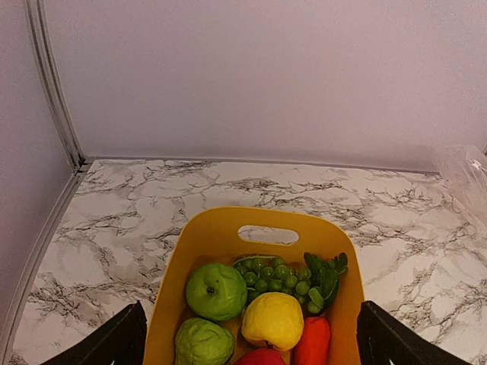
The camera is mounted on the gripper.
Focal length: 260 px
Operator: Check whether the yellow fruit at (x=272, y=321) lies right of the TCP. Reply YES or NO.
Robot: YES
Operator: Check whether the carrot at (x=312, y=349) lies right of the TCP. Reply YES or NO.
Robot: YES
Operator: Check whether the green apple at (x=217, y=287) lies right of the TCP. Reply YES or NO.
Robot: NO
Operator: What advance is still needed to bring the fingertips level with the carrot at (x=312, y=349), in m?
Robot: 0.094 m or so.
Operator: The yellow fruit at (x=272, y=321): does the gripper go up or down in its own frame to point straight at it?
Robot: Shift down.
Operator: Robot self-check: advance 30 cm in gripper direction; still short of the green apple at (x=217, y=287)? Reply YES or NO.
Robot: NO
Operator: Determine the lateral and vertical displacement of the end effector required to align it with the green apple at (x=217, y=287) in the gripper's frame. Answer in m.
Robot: The gripper should go 0.037 m left and 0.134 m down.
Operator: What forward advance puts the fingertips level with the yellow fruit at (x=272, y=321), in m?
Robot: Something like 0.111 m.
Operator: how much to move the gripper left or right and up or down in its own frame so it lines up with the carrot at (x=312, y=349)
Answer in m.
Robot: The sideways and vertical offset from the gripper's axis to the carrot at (x=312, y=349) is 0.076 m right and 0.198 m down.
